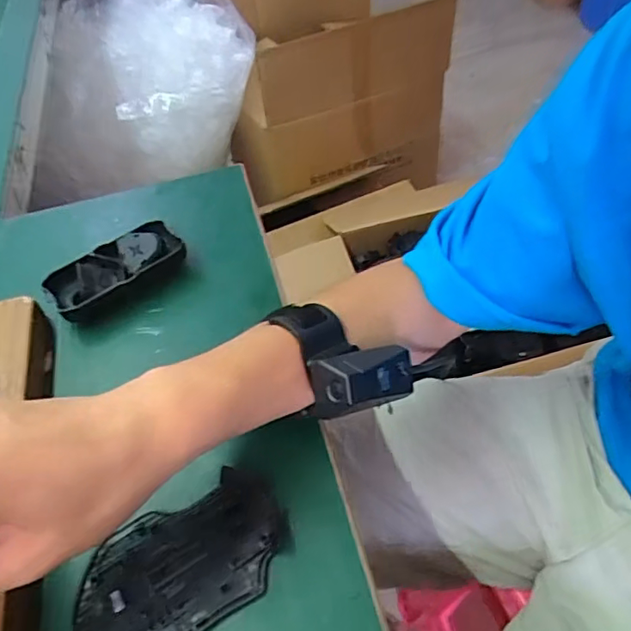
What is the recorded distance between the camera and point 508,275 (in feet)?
1.196

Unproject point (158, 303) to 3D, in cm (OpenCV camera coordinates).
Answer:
(-12.5, -1.0, 44.3)

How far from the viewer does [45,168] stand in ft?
3.719

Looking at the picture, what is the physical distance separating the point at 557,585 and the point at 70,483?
0.392 metres

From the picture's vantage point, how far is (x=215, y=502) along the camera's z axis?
13.01 inches

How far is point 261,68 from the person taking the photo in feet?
3.904

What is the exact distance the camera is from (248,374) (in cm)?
29.8

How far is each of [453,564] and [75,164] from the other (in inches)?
41.86

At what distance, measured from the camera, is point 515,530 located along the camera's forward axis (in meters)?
0.470

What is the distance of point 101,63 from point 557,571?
118.1 centimetres

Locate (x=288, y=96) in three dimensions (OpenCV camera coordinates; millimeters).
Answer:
(-63, -514, 1292)

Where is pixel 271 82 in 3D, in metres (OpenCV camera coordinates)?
(-0.099, -0.523, 1.233)

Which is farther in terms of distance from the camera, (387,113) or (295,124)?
(387,113)

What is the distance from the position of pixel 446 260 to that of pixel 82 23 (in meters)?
1.202

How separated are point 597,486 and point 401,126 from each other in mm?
1403

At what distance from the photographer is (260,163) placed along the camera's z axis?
1.408 meters

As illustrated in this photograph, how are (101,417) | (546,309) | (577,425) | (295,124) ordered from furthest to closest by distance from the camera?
(295,124)
(577,425)
(546,309)
(101,417)

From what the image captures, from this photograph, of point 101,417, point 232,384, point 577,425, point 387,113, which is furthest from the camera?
point 387,113

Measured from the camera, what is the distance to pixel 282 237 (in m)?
1.099

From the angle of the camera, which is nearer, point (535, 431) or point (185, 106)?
point (535, 431)

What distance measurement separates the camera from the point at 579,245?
1.110ft

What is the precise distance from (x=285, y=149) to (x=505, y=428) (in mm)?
1065

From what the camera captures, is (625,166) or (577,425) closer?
(625,166)
